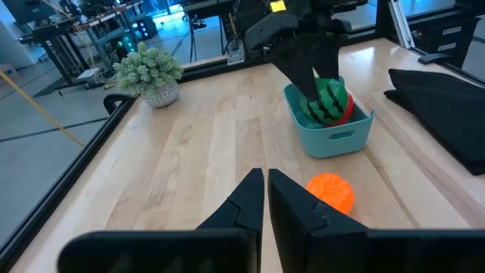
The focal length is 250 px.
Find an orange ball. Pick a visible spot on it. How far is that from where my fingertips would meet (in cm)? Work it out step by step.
Where the fingertips would meet: at (267, 181), depth: about 11.0 cm
Orange ball: at (332, 189), depth: about 26.2 cm
Ahead = object depth - fingertip depth = 26.2 - 11.0 = 15.2 cm
Right of the fingertips: about 8.4 cm
Down from the fingertips: about 3.5 cm
Total distance = sqrt(ahead^2 + right^2 + down^2) = sqrt(15.2^2 + 8.4^2 + 3.5^2) = 17.7 cm
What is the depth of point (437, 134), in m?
0.33
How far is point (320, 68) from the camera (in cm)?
34.6
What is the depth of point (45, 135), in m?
2.91
